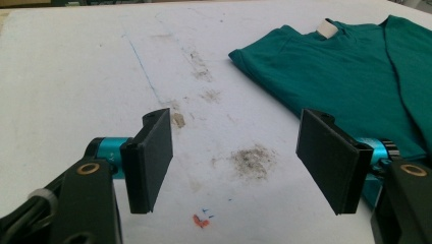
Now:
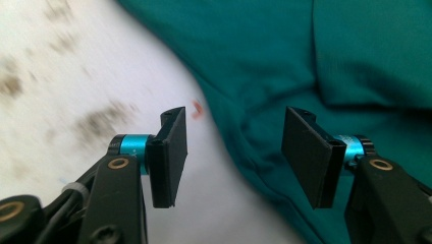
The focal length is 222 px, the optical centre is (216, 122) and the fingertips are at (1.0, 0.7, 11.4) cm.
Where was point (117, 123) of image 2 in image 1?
[264, 162]
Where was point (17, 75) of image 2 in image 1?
[181, 114]
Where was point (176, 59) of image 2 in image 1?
[299, 120]
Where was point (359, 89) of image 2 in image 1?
out of view
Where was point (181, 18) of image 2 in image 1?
[301, 91]
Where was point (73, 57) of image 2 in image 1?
[218, 106]
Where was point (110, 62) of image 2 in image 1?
[247, 114]
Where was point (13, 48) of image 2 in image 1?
[175, 95]
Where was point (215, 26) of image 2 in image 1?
[329, 100]
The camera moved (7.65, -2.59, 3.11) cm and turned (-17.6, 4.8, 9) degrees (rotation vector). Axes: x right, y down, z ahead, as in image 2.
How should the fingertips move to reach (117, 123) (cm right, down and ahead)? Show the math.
In image 1: (264, 162)
Lens distortion: small
Without the rotation = (264, 162) rotated by (17.6, -4.8, -9) degrees = (245, 87)
Disparity in x = 245 - 117 = 128 px
Pixels from centre = 245 - 216 = 29 px
Depth = (focal length * move right - pixels from centre * move ahead) / disparity = (222 * 7.65 - 29 * 3.11) / 128 = (1698.3 - 90.19) / 128 = 1608.11 / 128 = 12.6 cm
Right of the camera = (x - centre x) * depth / focal length = (117 - 216) * 12.6 / 222 = -5.6 cm
Down from the camera = (y - centre y) * depth / focal length = (123 - 122) * 12.6 / 222 = 0.1 cm
From the fingertips = (right, down, depth) - fingertips = (-5.6, 0.1, 12.6) - (1.0, 0.7, 11.4) = (-6.6, -0.6, 1.2) cm
Is that point where the fingertips would close? no
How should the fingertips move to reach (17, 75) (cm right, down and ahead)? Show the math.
In image 1: (181, 114)
Lens distortion: small
Without the rotation = (181, 114) rotated by (17.6, -4.8, -9) degrees = (152, 50)
Disparity in x = 152 - 17 = 135 px
Pixels from centre = 152 - 216 = -64 px
Depth = (focal length * move right - pixels from centre * move ahead) / disparity = (222 * 7.65 - (-64) * 3.11) / 135 = (1698.3 - (-199.04)) / 135 = 1897.34 / 135 = 14.1 cm
Right of the camera = (x - centre x) * depth / focal length = (17 - 216) * 14.1 / 222 = -12.6 cm
Down from the camera = (y - centre y) * depth / focal length = (75 - 122) * 14.1 / 222 = -3.0 cm
From the fingertips = (right, down, depth) - fingertips = (-12.6, -3.0, 14.1) - (1.0, 0.7, 11.4) = (-13.6, -3.7, 2.7) cm
Is that point where the fingertips would close? no
